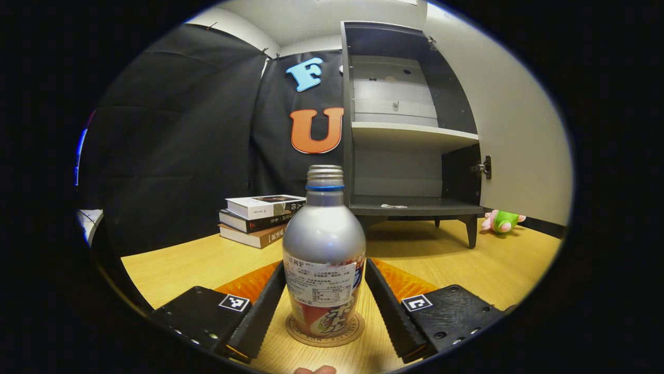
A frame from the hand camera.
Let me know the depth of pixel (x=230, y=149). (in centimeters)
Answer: 73.4
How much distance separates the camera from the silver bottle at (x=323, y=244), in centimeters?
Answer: 9.9
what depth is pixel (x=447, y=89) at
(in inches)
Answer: 15.3
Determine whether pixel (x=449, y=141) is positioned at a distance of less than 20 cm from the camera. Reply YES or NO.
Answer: NO
